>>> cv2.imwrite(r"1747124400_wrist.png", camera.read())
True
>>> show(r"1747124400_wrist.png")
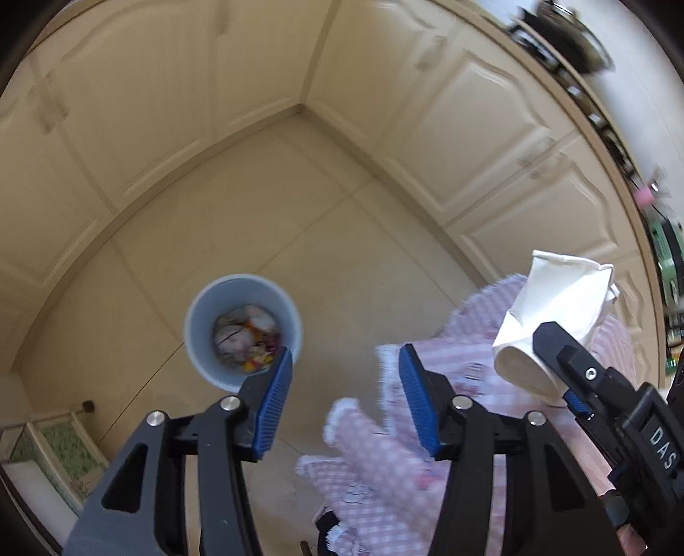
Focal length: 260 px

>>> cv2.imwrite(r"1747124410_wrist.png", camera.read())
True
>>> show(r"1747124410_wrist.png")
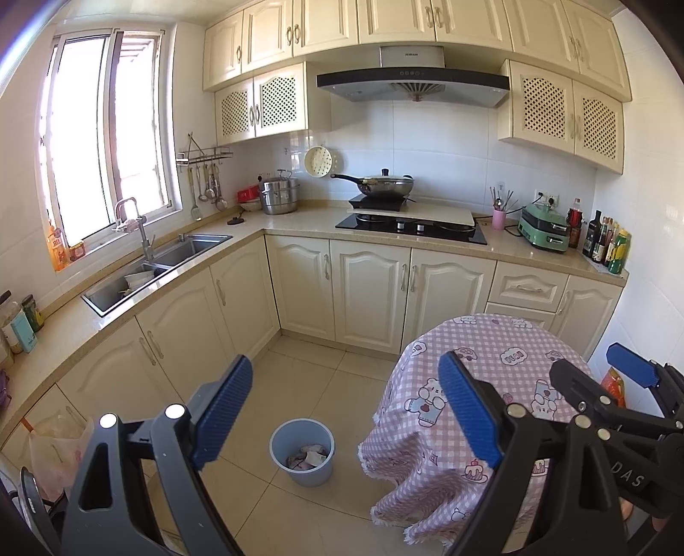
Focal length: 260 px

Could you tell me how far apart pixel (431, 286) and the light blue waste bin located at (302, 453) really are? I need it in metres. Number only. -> 0.971
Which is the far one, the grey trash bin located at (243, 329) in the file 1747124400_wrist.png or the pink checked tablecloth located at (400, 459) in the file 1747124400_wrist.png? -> grey trash bin
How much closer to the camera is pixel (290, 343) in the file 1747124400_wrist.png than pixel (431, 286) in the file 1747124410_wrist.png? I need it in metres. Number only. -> 0.631
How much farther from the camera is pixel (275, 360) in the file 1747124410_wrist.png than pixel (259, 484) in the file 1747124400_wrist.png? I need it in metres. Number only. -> 0.967
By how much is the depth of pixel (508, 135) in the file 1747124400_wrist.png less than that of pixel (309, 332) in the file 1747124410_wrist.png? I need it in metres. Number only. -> 1.125
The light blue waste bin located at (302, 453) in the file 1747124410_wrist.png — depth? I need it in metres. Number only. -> 0.972
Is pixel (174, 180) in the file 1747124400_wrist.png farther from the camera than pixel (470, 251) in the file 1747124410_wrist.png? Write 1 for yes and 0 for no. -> 0
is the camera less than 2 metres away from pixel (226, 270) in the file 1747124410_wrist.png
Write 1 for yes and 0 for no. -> 1
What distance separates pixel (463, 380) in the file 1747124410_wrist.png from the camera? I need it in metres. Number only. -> 0.096
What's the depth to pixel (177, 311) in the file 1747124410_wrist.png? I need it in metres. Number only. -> 0.912
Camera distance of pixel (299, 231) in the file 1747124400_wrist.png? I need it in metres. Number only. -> 0.864
